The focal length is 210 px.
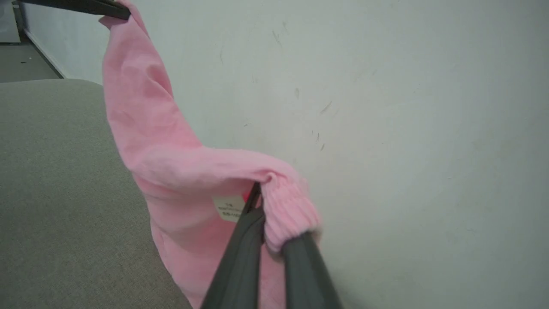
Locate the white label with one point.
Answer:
(229,208)

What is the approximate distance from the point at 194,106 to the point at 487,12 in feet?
1.863

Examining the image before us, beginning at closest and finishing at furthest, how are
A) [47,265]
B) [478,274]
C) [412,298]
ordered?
[47,265] → [478,274] → [412,298]

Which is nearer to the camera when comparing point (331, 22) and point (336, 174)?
point (331, 22)

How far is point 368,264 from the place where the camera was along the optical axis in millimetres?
433

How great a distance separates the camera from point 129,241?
12.42 inches

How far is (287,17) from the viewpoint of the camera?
0.346m

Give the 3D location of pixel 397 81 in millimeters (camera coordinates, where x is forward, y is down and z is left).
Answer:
(293, -100, -173)

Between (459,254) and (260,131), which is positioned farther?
(260,131)

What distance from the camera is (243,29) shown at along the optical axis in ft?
1.341

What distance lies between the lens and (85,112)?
47.9cm

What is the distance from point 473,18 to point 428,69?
0.067 meters

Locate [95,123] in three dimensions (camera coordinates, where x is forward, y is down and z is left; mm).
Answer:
(466, -67, 404)

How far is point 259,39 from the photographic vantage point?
397 mm

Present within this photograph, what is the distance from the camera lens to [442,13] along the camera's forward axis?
0.786ft

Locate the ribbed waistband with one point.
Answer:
(287, 214)

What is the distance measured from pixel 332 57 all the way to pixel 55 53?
129.8 centimetres

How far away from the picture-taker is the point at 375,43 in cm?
29.0

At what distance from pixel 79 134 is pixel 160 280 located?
13.85 inches
